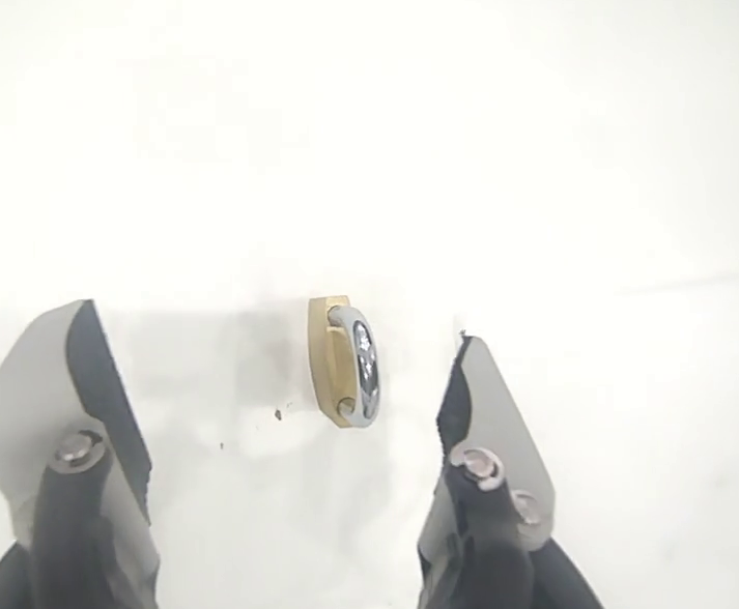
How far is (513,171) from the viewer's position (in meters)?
0.221

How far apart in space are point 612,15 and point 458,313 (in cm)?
15.2

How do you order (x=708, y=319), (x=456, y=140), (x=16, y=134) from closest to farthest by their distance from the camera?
(x=16, y=134) → (x=456, y=140) → (x=708, y=319)

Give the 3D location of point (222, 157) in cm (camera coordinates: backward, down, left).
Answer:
(-18.5, -5.6, 5.5)

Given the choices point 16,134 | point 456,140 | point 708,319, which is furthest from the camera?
point 708,319

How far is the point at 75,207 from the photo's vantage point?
16.9 cm

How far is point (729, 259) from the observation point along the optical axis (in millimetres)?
253

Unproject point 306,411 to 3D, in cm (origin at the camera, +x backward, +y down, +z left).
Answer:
(-19.2, 4.2, 2.5)

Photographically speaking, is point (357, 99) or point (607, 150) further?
point (607, 150)

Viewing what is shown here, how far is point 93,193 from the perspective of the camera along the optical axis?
6.74 inches

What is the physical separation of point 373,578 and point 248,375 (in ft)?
0.328

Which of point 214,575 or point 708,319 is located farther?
point 708,319

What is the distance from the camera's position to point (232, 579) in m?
0.182

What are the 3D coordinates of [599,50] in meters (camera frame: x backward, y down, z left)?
(-0.235, -0.111, -0.100)

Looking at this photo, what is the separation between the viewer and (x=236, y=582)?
0.183 m

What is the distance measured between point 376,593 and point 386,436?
0.219 ft

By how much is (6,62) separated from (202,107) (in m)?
0.072

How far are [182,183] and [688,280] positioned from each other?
22.7 centimetres

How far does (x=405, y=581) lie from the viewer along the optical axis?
0.667 feet

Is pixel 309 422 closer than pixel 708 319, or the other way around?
pixel 309 422

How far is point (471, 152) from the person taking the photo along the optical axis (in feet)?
0.706

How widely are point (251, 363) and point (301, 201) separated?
0.065m

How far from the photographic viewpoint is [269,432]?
7.39 inches
